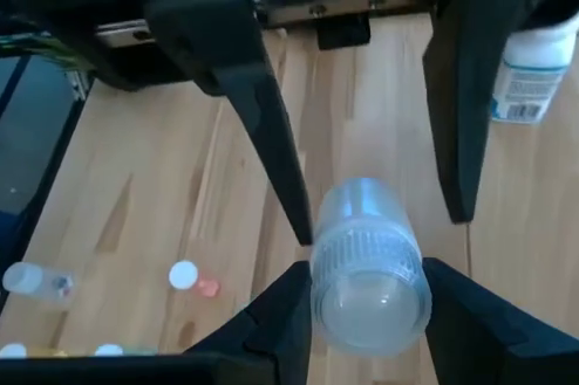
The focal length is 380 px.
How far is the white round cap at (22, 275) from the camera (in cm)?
39.2
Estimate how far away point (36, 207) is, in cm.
50.6
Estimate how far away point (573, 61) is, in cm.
27.4
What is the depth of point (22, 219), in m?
0.500
